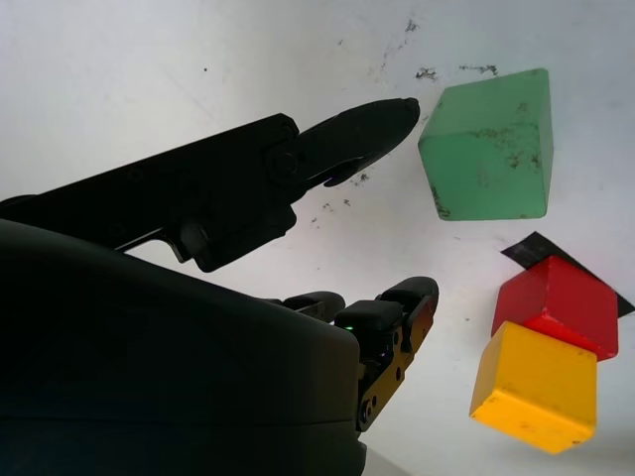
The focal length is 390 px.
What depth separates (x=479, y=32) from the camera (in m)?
0.173

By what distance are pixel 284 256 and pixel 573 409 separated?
254 mm

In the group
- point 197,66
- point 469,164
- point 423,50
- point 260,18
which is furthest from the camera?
point 197,66

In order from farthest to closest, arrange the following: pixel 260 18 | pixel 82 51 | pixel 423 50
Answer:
pixel 82 51 > pixel 260 18 > pixel 423 50

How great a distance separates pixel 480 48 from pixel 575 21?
37mm

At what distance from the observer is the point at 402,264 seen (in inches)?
12.20

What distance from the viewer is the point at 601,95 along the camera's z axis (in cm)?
17.0

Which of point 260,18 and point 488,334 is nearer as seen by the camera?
point 260,18

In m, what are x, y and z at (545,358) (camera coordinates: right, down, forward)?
(0.119, 0.065, 0.210)

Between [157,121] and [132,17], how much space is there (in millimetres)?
80

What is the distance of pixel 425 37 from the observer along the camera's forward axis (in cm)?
18.4

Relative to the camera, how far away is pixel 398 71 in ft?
0.659

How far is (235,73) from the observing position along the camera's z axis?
247mm

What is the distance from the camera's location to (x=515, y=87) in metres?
0.167

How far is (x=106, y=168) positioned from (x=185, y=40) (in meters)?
0.214

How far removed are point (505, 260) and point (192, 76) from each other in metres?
0.245

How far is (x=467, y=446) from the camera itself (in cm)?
52.6

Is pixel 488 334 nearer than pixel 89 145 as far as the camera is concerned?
Yes

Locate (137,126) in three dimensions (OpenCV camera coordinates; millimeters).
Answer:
(-160, -96, 329)

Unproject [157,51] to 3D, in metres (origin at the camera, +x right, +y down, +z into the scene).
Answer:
(-0.114, -0.127, 0.261)

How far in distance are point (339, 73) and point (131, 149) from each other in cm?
23.2

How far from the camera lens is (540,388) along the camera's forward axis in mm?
199
